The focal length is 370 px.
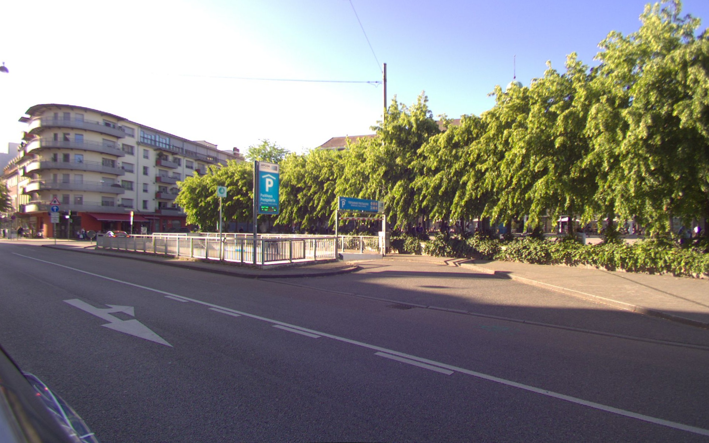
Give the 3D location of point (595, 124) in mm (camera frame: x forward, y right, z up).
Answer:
(11297, 7572, 2864)

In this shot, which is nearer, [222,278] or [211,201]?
[222,278]

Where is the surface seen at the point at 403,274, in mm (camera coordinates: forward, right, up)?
(12539, 1866, -1787)

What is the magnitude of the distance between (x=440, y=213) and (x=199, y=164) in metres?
68.1

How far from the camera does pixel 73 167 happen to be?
50.9 m

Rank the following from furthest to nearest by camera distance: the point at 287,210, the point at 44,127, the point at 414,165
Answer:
the point at 44,127
the point at 287,210
the point at 414,165

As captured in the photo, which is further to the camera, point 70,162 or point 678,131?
point 70,162

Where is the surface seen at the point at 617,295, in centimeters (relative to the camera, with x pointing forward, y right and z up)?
(819, 597, -162)

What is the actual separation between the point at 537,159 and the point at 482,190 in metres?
2.41

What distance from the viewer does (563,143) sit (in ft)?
42.4

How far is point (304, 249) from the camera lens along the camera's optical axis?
49.0 feet

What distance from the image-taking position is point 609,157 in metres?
11.1

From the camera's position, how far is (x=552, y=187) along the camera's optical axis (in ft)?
44.3

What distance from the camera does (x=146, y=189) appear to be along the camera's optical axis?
62.9 metres

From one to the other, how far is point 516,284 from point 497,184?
5686mm

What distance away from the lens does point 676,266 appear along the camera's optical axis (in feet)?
35.4

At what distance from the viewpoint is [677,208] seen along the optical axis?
11.1 m

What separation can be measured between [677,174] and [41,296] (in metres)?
16.1

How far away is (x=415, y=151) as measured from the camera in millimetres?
19515

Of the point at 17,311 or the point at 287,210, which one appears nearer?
the point at 17,311

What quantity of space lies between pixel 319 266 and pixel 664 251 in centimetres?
1117

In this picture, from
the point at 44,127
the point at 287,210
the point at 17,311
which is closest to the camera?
the point at 17,311

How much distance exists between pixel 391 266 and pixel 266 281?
583 cm
